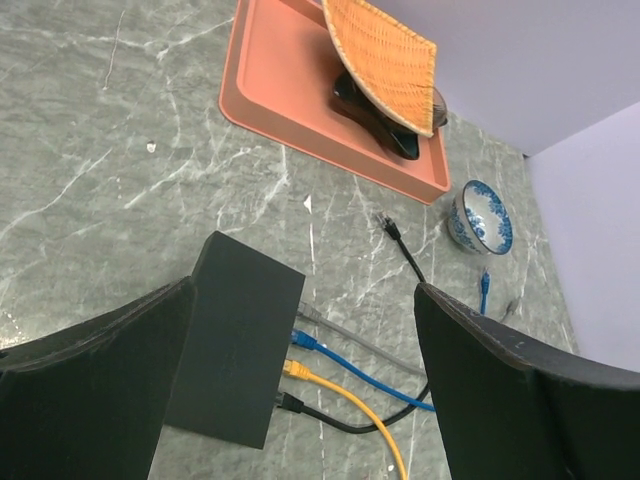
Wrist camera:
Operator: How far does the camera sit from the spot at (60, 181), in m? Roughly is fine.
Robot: About 0.31 m.
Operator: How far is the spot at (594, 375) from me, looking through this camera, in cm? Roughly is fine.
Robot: About 6 cm.
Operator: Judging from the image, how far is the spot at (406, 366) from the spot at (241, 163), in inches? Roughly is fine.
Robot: About 12 in.
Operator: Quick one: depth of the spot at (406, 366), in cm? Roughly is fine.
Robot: About 46 cm.
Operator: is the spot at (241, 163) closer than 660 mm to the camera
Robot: Yes.
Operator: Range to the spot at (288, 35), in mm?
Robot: About 515 mm.
